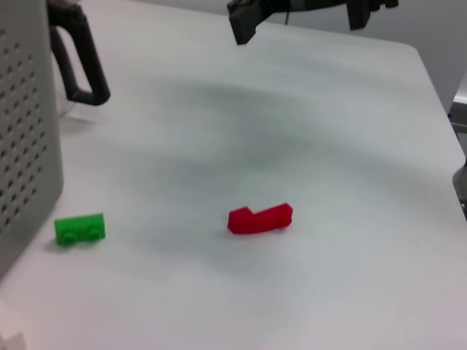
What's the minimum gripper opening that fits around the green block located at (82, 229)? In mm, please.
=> 17 mm.
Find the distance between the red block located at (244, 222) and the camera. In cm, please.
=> 32.2 cm.
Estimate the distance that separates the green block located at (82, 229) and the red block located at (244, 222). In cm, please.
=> 11.2 cm.
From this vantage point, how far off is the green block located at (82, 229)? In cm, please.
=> 30.0 cm.
